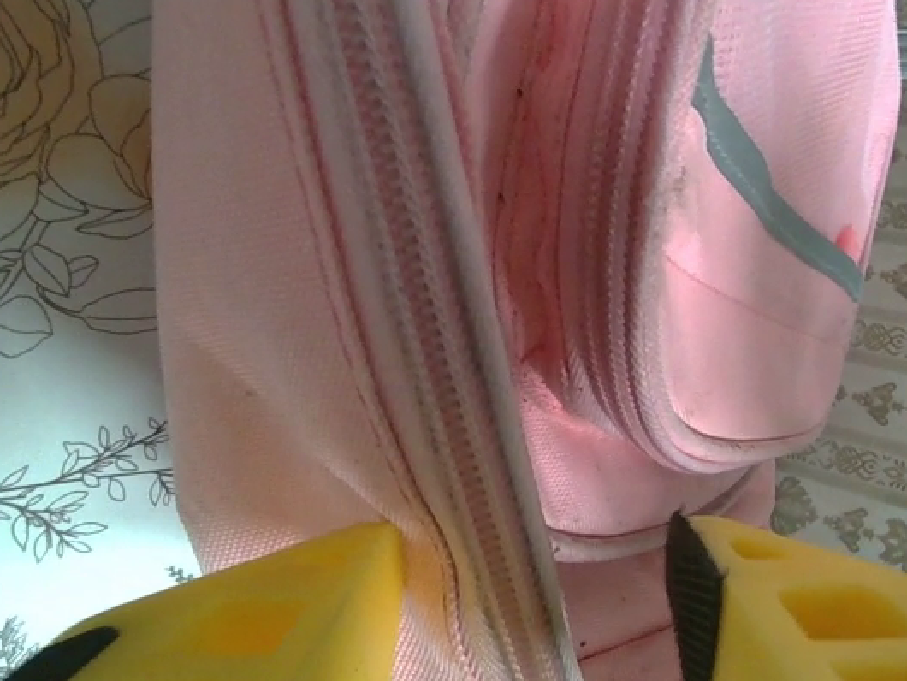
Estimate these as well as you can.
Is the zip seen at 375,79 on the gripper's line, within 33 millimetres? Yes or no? no
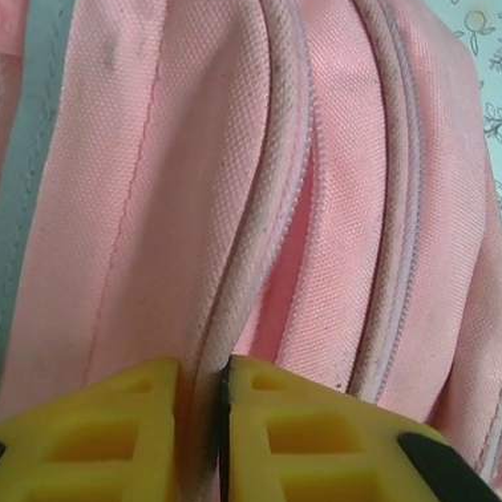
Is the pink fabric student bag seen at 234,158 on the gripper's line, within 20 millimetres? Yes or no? no
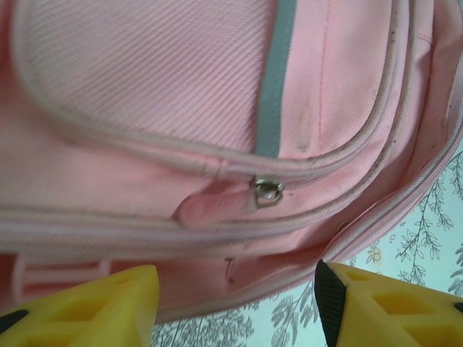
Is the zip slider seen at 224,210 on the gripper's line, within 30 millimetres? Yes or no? yes
